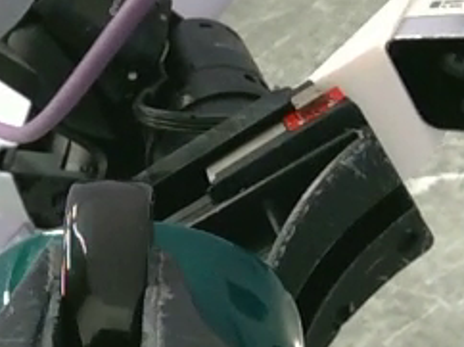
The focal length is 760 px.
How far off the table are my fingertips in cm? 38.9 centimetres
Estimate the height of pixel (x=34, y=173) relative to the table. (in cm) 31.3 centimetres
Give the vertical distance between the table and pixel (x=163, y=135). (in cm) 31.6 centimetres
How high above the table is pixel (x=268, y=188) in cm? 31.9 centimetres
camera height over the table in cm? 47.9 centimetres
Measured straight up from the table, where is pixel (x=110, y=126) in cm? 31.6 centimetres
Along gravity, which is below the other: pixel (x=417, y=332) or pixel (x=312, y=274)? Pixel (x=417, y=332)
